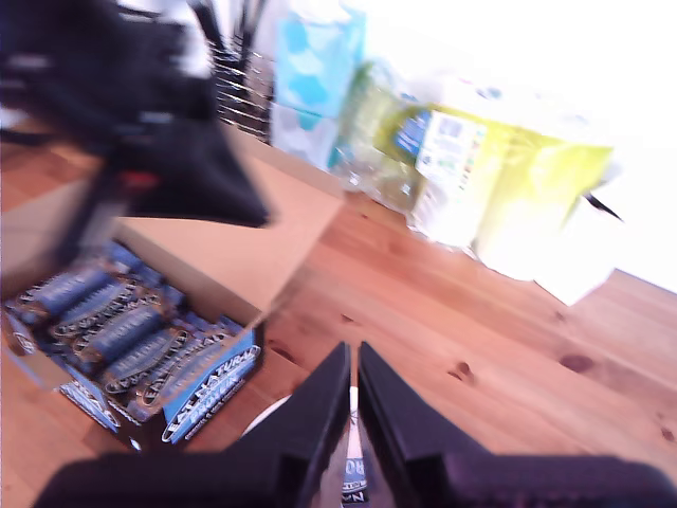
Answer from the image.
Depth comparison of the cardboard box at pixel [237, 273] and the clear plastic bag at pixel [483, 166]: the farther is the clear plastic bag.
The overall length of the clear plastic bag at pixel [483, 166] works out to 368 millimetres.
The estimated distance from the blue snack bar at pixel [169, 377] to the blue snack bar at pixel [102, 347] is 93 millimetres.
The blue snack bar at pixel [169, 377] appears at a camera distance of 429 millimetres.
